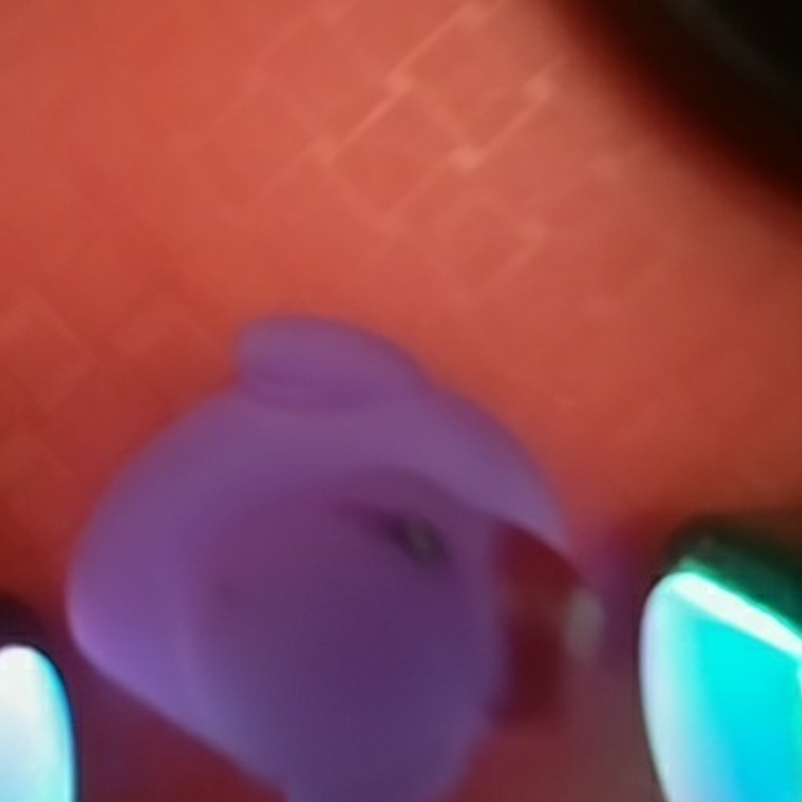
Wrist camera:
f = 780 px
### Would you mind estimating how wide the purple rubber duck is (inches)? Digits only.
1.4

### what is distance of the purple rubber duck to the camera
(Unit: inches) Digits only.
2.5

